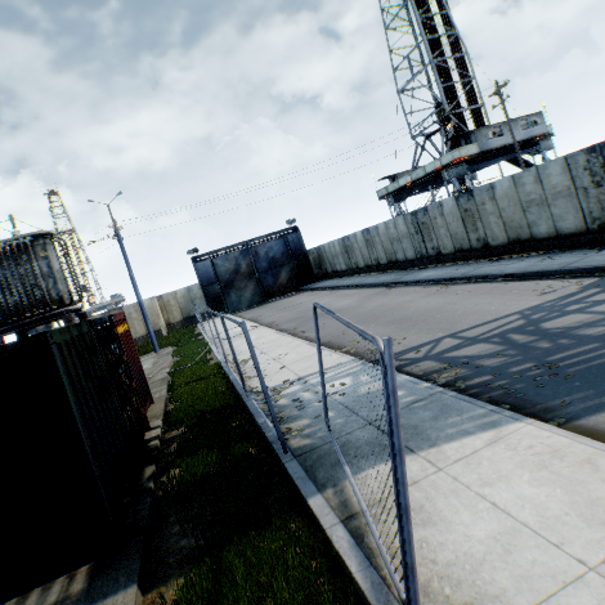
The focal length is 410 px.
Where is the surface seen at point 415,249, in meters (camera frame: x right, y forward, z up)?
(6.89, 25.57, 3.38)

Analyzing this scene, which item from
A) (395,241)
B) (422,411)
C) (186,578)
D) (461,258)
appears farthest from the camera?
(395,241)

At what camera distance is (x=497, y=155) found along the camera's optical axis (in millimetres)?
35903

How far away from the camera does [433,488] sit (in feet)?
15.8

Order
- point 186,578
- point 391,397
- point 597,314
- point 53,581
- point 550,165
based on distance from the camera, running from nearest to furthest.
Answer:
point 391,397 < point 186,578 < point 53,581 < point 597,314 < point 550,165

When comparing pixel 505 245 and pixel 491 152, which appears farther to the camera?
pixel 491 152

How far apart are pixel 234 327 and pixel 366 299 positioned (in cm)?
864

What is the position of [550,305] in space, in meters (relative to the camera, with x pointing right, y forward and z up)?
(6.17, 10.64, -0.04)

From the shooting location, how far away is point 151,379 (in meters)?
17.2

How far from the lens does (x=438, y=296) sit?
1616 cm

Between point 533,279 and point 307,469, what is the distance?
11313mm

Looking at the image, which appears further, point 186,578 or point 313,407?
point 313,407

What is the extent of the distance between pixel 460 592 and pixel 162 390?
12.4m

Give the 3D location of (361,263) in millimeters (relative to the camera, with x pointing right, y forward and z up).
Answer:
(4648, 33239, 3263)

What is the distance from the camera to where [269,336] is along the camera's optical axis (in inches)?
718

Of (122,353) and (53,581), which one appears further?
(122,353)

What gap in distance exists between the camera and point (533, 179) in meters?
16.4

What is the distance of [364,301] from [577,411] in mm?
14963

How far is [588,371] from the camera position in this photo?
675 centimetres

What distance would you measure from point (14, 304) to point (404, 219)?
20.6 metres

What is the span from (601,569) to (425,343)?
7.65 m

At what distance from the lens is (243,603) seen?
4016 mm

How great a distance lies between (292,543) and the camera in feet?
15.2
